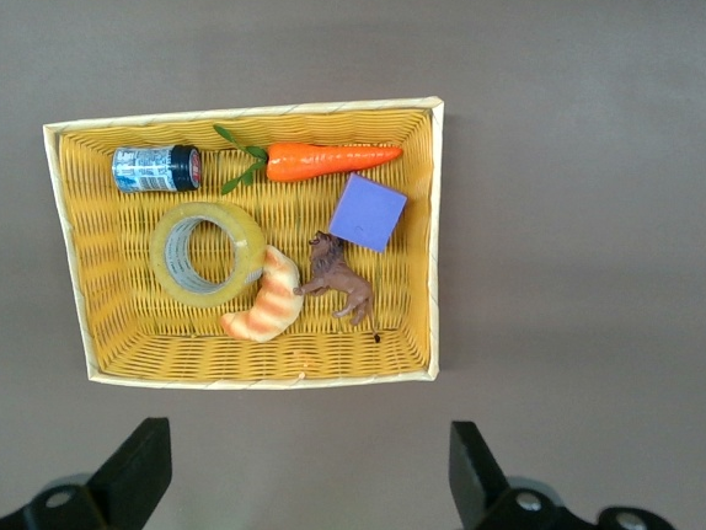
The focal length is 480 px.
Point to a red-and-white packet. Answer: The camera can't see the red-and-white packet from here.
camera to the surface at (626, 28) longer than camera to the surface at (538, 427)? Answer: No
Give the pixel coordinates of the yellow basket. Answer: (246, 114)
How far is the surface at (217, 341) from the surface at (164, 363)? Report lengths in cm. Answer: Roughly 6.3 centimetres
